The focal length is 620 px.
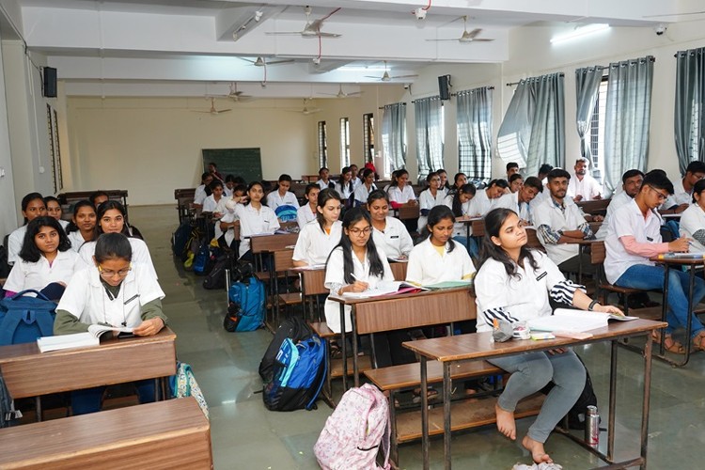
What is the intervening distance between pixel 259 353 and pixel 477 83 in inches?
308

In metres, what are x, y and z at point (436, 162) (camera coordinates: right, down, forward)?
(1.67, -1.44, 12.34)

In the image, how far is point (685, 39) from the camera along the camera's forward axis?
22.9 feet

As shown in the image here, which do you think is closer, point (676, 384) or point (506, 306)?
point (506, 306)

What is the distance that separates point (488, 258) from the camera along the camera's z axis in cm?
287

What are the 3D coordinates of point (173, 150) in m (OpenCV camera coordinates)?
(-5.57, -2.62, 19.39)

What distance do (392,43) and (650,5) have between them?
3.57 m

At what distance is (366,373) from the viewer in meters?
2.89

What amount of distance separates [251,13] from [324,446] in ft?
18.2

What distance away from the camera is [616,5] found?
22.1 feet

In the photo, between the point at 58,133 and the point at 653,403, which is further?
the point at 58,133

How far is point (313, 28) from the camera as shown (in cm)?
703

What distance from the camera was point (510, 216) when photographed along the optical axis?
9.29ft

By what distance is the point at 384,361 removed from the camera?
3.54 metres

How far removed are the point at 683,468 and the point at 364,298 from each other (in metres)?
1.62

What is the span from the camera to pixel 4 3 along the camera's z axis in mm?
5879

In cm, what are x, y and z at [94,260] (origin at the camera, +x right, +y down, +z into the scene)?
(-116, 12, 279)

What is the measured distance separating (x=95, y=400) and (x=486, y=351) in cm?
186

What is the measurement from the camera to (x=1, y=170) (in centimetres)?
537

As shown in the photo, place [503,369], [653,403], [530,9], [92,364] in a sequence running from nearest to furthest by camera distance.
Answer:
1. [92,364]
2. [503,369]
3. [653,403]
4. [530,9]

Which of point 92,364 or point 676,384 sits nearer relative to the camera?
point 92,364

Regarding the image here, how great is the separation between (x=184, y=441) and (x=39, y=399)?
3.13 feet

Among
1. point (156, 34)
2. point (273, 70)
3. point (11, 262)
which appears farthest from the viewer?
point (273, 70)
